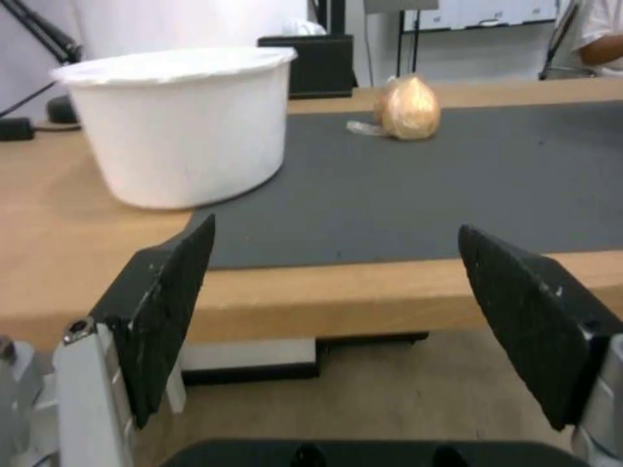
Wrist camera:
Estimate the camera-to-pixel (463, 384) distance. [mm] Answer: 1095 mm
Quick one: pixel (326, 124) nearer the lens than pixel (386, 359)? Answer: yes
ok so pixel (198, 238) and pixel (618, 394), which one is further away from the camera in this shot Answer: pixel (198, 238)
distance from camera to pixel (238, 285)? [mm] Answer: 210 mm
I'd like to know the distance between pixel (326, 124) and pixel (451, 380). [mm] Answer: 932 mm
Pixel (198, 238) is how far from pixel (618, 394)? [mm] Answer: 118 mm
